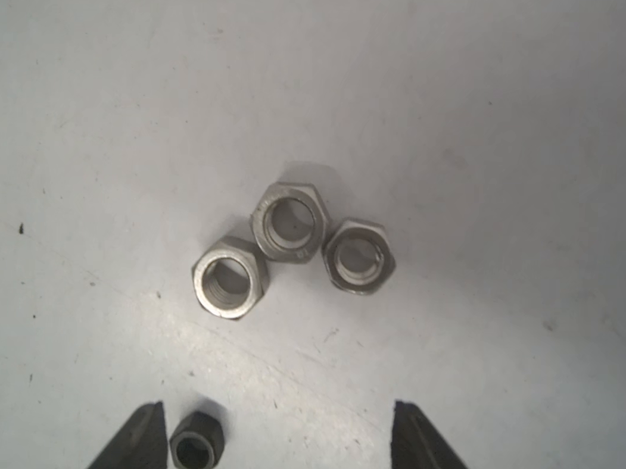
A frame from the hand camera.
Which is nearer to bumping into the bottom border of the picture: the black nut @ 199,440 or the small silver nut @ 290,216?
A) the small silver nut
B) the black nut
B) the black nut
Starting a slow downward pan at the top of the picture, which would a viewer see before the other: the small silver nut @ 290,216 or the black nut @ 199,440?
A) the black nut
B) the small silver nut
B) the small silver nut
